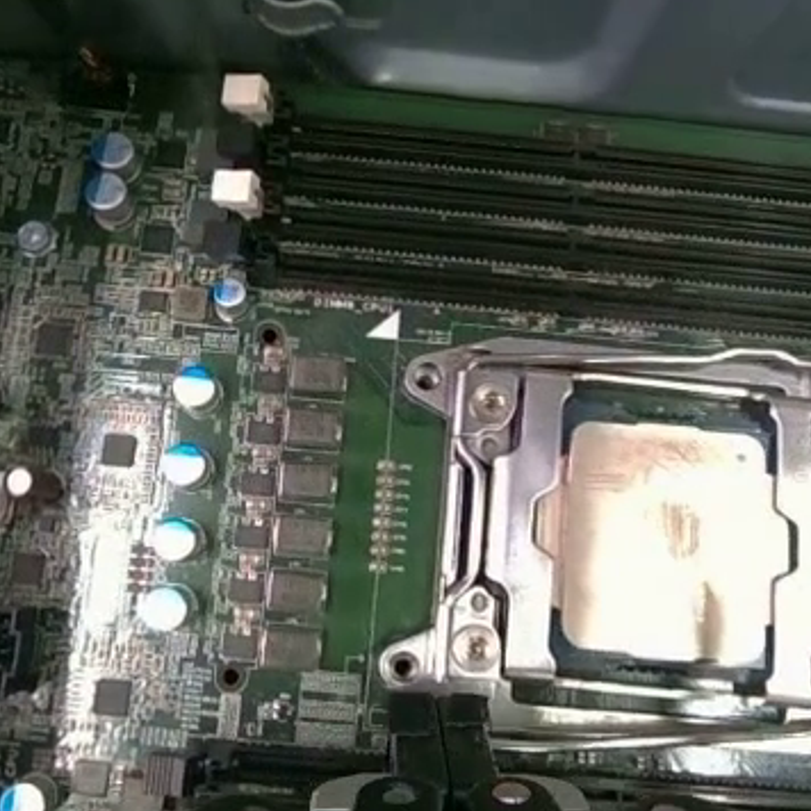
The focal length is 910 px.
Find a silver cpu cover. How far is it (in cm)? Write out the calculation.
Position in the image: (659, 541)
Edges: (646, 743), (652, 354)
Size in pixels = sqrt((652 - 646)**2 + (743 - 354)**2) = 389 px
True size ~ 7.5 cm
Depth = focal length * true size / size in pixels = 910 * 7.5 / 389 = 17.5 cm
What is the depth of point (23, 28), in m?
0.182
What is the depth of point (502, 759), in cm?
16.6
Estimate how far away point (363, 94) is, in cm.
19.3
